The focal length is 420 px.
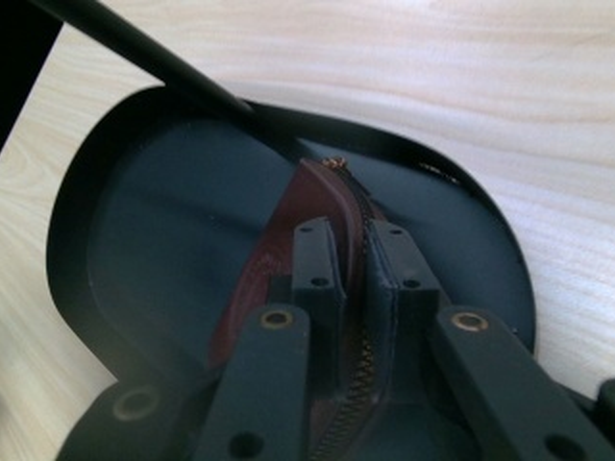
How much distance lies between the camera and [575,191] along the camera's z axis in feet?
0.493

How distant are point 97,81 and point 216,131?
6.70 inches

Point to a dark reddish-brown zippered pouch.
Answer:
[289,231]

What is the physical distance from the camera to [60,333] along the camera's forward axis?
28.5cm

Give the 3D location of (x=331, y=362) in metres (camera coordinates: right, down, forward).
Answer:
(0.005, 0.026, 0.081)

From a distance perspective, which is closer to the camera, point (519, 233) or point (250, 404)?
point (250, 404)

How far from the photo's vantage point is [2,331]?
323mm

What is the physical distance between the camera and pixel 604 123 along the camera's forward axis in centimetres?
15.1

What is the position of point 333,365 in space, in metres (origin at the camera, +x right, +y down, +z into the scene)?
(0.005, 0.026, 0.081)

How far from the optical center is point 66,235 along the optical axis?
285mm

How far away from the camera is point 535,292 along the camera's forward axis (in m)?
0.149

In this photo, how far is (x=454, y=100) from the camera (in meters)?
0.184

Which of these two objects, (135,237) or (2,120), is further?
(2,120)

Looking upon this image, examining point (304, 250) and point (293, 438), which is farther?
point (304, 250)

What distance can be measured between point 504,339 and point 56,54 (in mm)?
486

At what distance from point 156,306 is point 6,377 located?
0.156 meters

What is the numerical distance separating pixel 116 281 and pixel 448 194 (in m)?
0.213

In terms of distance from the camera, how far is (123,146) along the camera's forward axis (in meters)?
0.300
